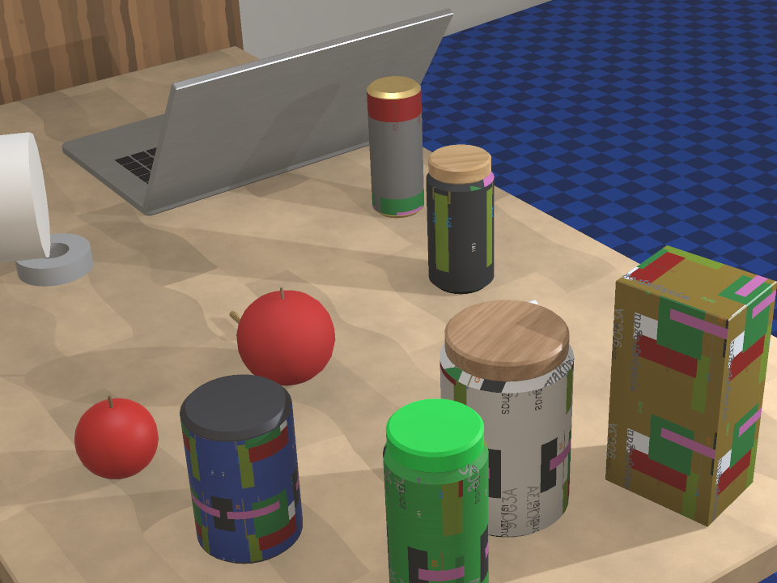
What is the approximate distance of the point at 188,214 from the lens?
1.372m

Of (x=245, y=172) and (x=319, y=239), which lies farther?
(x=245, y=172)

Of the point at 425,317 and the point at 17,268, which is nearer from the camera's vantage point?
the point at 425,317

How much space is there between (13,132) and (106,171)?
203 mm

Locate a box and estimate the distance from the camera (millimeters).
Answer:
(688, 381), 878 millimeters

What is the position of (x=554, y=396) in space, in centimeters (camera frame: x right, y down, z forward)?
(10.7, 6.8, 86.5)

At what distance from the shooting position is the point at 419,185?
1.338 m

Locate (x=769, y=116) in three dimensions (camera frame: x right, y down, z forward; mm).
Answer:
(1070, -492, 3753)

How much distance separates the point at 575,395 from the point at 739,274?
218mm

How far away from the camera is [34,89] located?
167.6cm

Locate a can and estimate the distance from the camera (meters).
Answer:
[396,146], 1.304 meters

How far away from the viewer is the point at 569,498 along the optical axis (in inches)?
37.51

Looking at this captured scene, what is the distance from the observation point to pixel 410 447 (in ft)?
2.540

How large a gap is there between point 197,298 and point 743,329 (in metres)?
0.543

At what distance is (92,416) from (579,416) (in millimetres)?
370

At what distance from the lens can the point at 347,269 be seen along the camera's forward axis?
4.130ft

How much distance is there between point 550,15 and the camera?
4581 mm

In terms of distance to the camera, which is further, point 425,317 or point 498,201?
point 498,201

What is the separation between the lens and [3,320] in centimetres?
120.1
